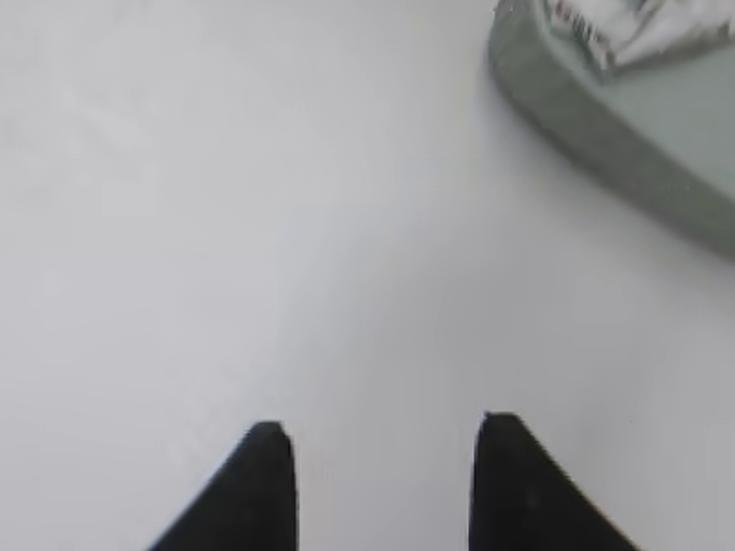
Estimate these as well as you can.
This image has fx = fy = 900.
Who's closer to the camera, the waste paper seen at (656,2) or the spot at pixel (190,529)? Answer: spot at pixel (190,529)
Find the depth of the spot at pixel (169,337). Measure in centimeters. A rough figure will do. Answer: 34
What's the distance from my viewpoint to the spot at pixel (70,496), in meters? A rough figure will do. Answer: 0.34
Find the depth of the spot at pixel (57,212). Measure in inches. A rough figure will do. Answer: 13
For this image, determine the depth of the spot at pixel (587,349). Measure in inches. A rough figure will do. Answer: 15
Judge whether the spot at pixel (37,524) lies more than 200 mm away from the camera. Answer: yes
